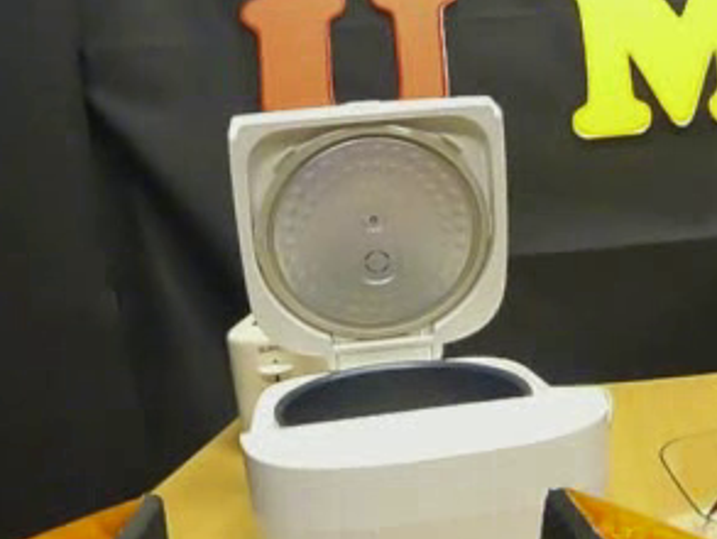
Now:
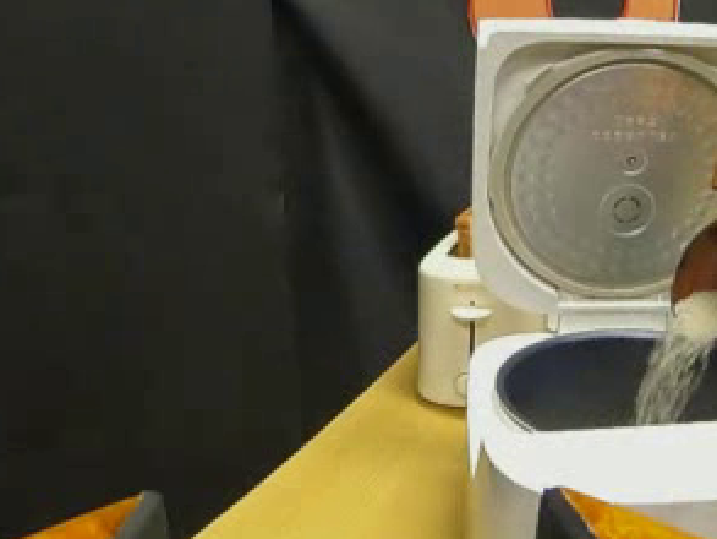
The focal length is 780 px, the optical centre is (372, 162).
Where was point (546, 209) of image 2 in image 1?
[308, 268]
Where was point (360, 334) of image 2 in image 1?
[198, 404]
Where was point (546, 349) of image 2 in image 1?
[325, 383]
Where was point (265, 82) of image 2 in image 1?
[88, 186]
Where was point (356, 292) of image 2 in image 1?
[190, 369]
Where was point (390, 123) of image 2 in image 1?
[201, 220]
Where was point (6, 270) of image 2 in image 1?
out of view
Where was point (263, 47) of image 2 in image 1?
[82, 155]
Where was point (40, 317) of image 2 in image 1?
out of view
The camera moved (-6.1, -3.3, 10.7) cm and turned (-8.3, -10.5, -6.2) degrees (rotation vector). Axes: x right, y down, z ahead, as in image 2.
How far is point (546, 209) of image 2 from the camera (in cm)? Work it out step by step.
In image 1: (308, 268)
Lens distortion: too large to triangulate
Depth by eye ~ 54.0 cm
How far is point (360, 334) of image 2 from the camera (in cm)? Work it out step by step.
In image 1: (198, 404)
Lens distortion: too large to triangulate
Depth by eye ~ 107.0 cm
